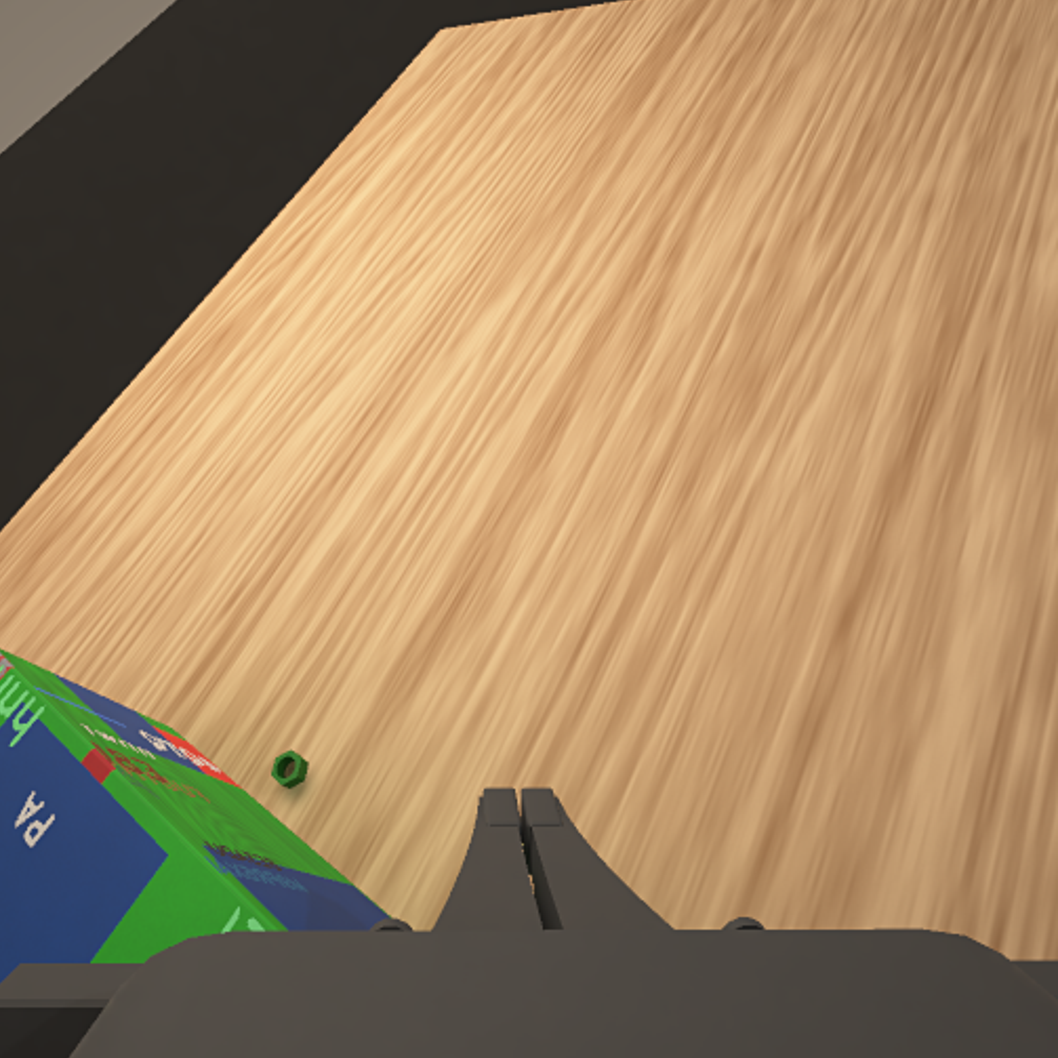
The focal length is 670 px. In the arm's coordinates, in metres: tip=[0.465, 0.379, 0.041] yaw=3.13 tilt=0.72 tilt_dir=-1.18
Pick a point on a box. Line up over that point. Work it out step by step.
Box: at (53, 873)
Spot straight below the gripper: (577, 859)
Error right in the picture ≈ -0.094 m
Error up in the picture ≈ -0.008 m
Picture right, in the arm's axes = (cos(yaw), sin(yaw)) = (cos(3.13), sin(3.13)) = (-1.000, 0.012)
Picture up, in the arm's axes = (-sin(yaw), cos(yaw)) = (-0.012, -1.000)
Move = error right * picture right + error up * picture up = -0.094 * (-1.000, 0.012) + (-0.008) * (-0.012, -1.000) = (0.094, 0.007) m
New position = tip + move = (0.465, 0.379) + (0.094, 0.007) = (0.559, 0.386) m
Distance to move = sqrt(0.094^2 + 0.007^2) = 0.094 m
Already lined up (within 0.02 m)? 0.094 >= 0.02, so no
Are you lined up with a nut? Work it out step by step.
Nut: at (282, 766)
Spot straight below the gripper: (577, 859)
Error right in the picture ≈ -0.091 m
Error up in the picture ≈ 0.032 m
Picture right, in the arm's axes = (cos(yaw), sin(yaw)) = (cos(3.13), sin(3.13)) = (-1.000, 0.012)
Picture up, in the arm's axes = (-sin(yaw), cos(yaw)) = (-0.012, -1.000)
Move = error right * picture right + error up * picture up = -0.091 * (-1.000, 0.012) + 0.032 * (-0.012, -1.000) = (0.091, -0.033) m
New position = tip + move = (0.465, 0.379) + (0.091, -0.033) = (0.556, 0.346) m
Distance to move = sqrt(0.091^2 + (-0.033)^2) = 0.097 m
Lined up (within 0.02 m)? 0.097 >= 0.02, so no
